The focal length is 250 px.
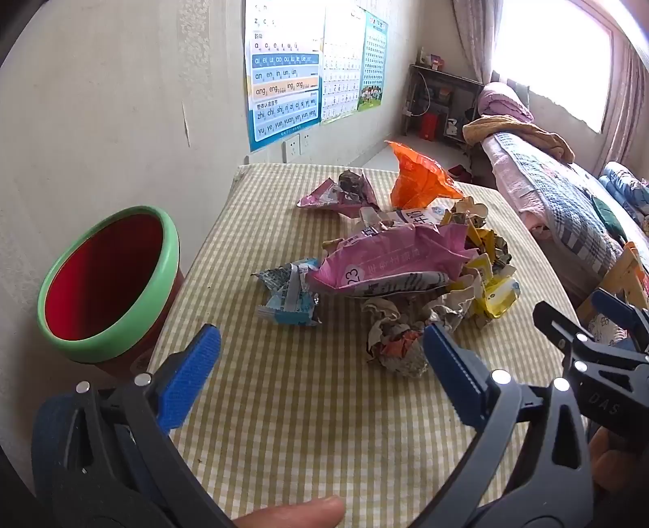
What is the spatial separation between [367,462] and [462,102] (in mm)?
2777

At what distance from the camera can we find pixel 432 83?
184.6 cm

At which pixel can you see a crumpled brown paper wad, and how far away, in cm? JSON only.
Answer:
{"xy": [400, 343], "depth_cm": 16.6}

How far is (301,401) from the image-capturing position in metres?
0.173

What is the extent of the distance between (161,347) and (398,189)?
34.2 cm

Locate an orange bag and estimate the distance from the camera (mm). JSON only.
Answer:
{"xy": [422, 177], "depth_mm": 284}

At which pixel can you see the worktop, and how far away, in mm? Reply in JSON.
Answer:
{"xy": [308, 427], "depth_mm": 157}

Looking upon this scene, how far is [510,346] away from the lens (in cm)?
20.0

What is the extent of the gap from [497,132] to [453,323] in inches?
57.58

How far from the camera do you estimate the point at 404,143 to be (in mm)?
1930

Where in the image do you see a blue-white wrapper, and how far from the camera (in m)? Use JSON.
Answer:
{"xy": [288, 297], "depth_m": 0.212}

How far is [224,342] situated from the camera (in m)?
0.204

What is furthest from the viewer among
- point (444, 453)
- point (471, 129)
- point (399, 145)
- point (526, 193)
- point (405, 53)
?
point (405, 53)

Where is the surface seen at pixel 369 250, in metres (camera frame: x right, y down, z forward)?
(0.036, -0.003, 0.190)

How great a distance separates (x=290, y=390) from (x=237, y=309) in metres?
0.095

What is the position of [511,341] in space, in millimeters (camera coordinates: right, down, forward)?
(208, 95, 205)

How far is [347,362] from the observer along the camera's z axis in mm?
198

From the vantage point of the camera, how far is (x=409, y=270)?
0.612ft

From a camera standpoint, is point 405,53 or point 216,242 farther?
point 405,53

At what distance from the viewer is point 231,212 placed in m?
0.342

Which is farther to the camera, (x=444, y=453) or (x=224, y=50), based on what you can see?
(x=224, y=50)
